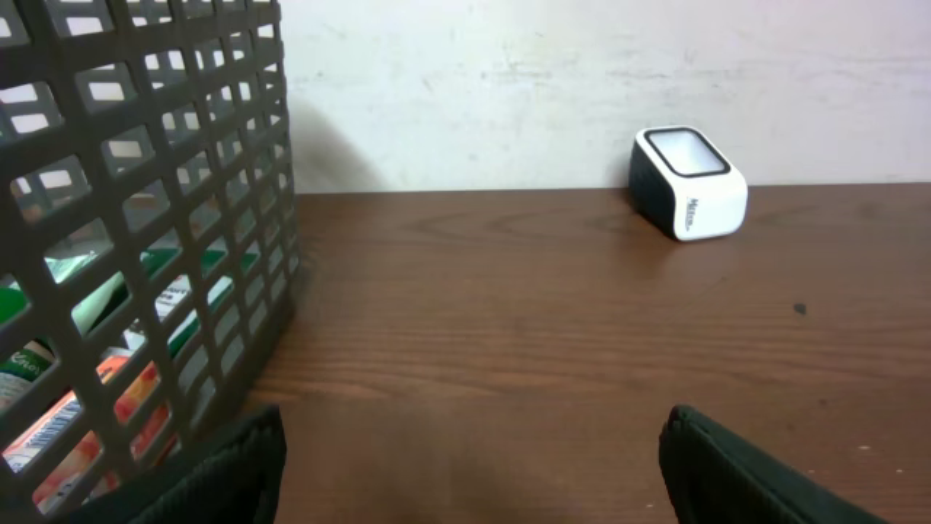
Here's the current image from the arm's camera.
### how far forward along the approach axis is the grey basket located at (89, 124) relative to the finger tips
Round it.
Projected onto the approach axis, the distance from the fingertips to the grey basket located at (89, 124) comes to 0.09 m.

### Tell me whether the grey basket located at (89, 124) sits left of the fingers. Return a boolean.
true

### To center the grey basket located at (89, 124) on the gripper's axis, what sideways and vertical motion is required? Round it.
The in-plane displacement from the gripper axis to the grey basket located at (89, 124) amounts to 0.13 m to the left and 0.04 m up.

